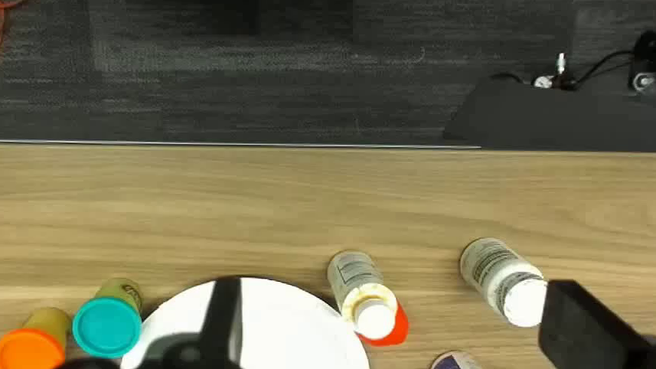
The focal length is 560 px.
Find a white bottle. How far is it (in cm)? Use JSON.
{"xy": [497, 276], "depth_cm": 43.7}
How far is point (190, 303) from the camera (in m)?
0.463
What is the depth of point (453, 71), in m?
1.522
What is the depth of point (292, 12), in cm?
143.9
